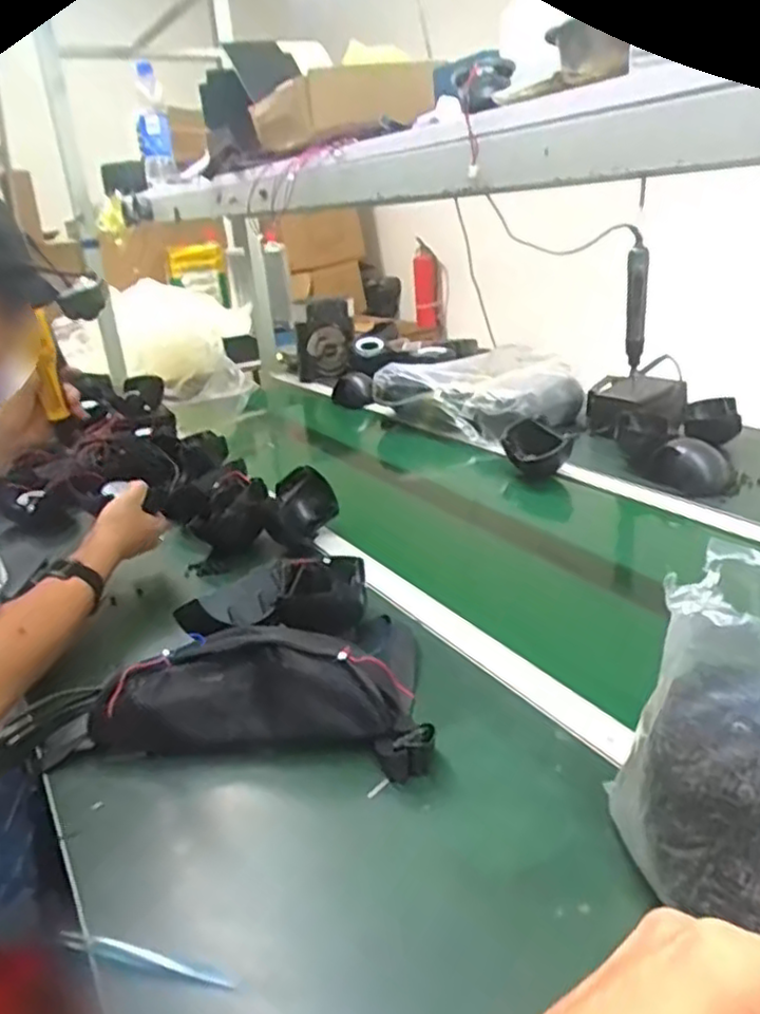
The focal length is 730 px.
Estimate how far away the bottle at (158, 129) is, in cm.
141.0
